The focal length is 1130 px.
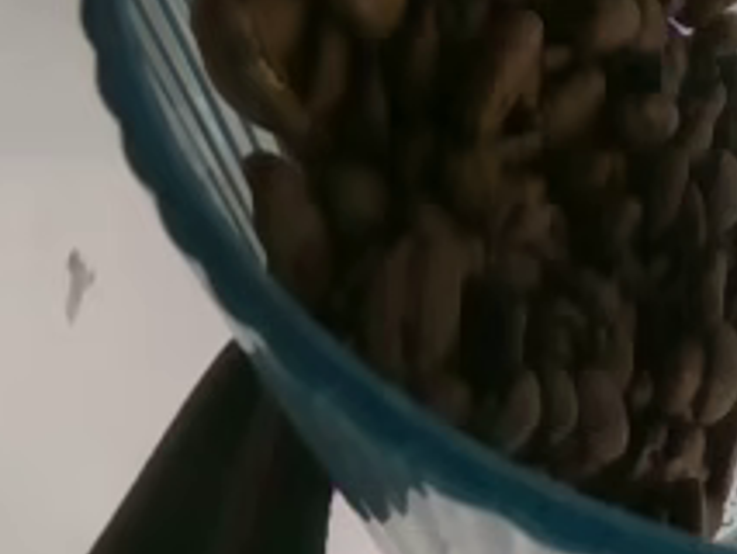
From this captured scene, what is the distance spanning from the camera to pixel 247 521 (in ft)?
0.304

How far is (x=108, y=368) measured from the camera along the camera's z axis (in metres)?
0.312

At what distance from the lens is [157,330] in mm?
302

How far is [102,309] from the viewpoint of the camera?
304 mm

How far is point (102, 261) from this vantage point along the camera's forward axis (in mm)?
298

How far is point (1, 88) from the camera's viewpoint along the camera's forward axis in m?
0.285

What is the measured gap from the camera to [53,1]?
0.891 ft
